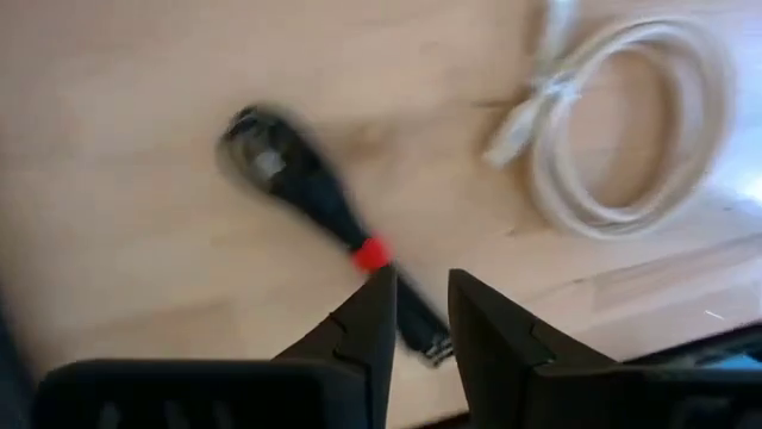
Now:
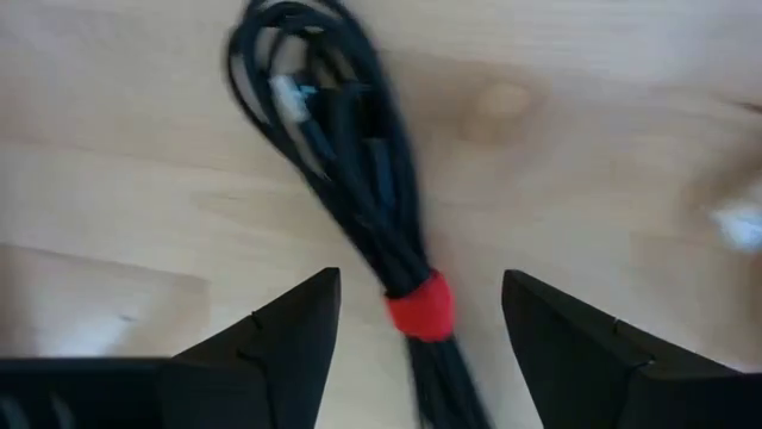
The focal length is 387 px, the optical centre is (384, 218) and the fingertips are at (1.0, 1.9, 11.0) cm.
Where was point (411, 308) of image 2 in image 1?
[365, 258]
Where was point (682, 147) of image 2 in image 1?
[459, 131]
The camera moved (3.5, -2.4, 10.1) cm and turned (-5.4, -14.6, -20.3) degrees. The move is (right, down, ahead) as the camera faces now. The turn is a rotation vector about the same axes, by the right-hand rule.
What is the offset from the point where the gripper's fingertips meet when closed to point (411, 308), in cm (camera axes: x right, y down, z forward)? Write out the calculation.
Same point in image 1: (365, 258)
Lens distortion: small
With the camera's turn undone = (365, 258) rotated by (5.4, 14.6, 20.3) degrees = (456, 231)
Parallax in y = 231 - 308 = -77 px
Pixels from centre = 231 - 218 = 13 px
Depth = (focal length × move down - pixels from centre × move ahead) / parallax = (387 × (-2.4) - 13 × 10.1) / (-77) = (-928.8 - 131.3) / (-77) = -1060.1 / (-77) = 13.8 cm
Right of the camera = (x - centre x) × depth / focal length = (411 - 384) × 13.8 / 387 = 1.0 cm
Down from the camera = (y - centre y) × depth / focal length = (308 - 218) × 13.8 / 387 = 3.2 cm
Offset = (right, down, depth) - fingertips = (1.0, 3.2, 13.8) - (1.0, 1.9, 11.0) = (0.0, 1.3, 2.8) cm
If I closed now, would that point be between the fingertips? no
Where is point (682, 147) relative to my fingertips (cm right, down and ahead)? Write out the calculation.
Same point in image 1: (459, 131)
Lens distortion: small
With the camera's turn undone = (459, 131) rotated by (5.4, 14.6, 20.3) degrees = (607, 136)
Parallax in x = 607 - 682 = -75 px
Pixels from centre = 607 - 384 = 223 px
Depth = (focal length × move right - pixels from centre × move ahead) / parallax = (387 × 3.5 - 223 × 10.1) / (-75) = (1354.5 - 2252.3) / (-75) = -897.8 / (-75) = 12.0 cm
Right of the camera ≈ 9.4 cm
Down from the camera ≈ -2.2 cm
Offset = (right, down, depth) - fingertips = (9.4, -2.2, 12.0) - (1.0, 1.9, 11.0) = (8.4, -4.1, 1.0) cm
If I closed now, would that point be between the fingertips? no
